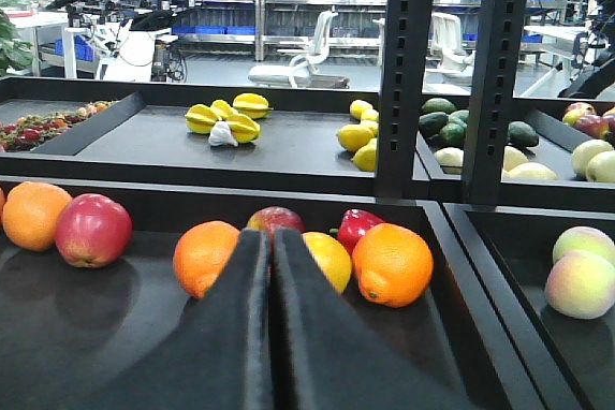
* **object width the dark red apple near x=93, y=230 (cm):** 9.2
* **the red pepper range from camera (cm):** 70.3
